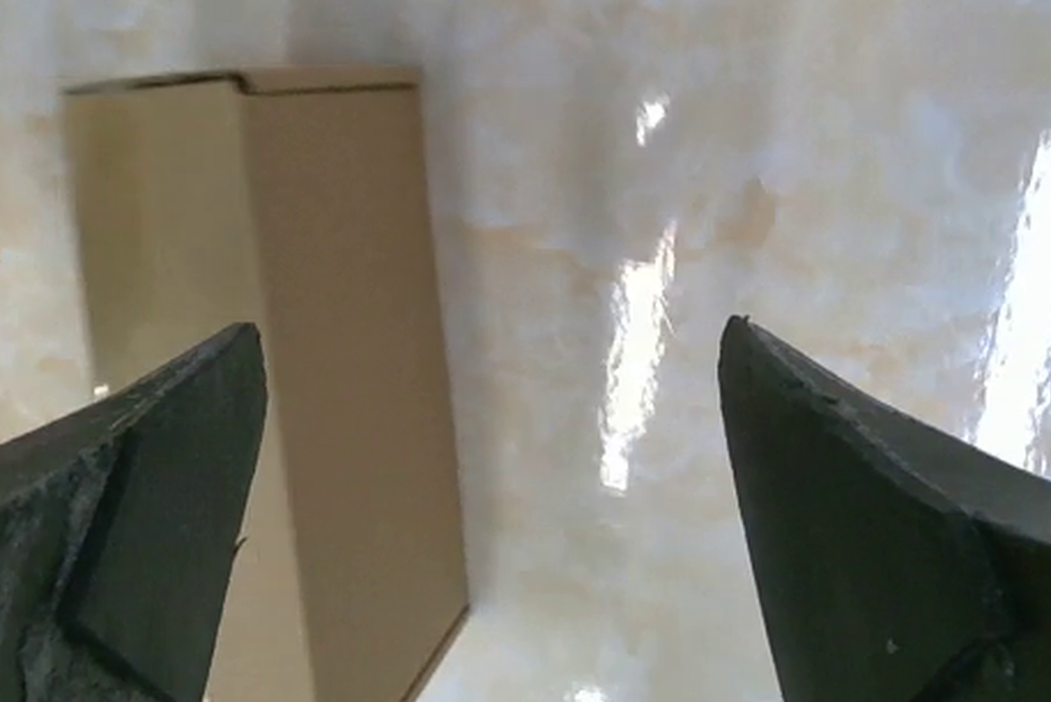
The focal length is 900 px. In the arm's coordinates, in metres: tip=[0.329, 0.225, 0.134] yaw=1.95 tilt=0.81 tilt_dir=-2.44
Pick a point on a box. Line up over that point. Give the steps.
Box: pixel (238, 194)
Spot straight below the gripper: (632, 242)
Offset right in the image: about -0.069 m
Offset up in the image: about 0.019 m
Image right, in the arm's axes = (cos(yaw), sin(yaw)) = (cos(1.95), sin(1.95)) = (-0.370, 0.929)
Image up, in the arm's axes = (-sin(yaw), cos(yaw)) = (-0.929, -0.370)
Move = offset right * image right + offset up * image up = -0.069 * (-0.370, 0.929) + 0.019 * (-0.929, -0.370) = (0.008, -0.071) m
Goal = tip + move = (0.329, 0.225) + (0.008, -0.071) = (0.337, 0.154) m
Distance to move = sqrt(0.008^2 + (-0.071)^2) = 0.071 m
Already lined up (within 0.02 m)? 0.071 >= 0.02, so no
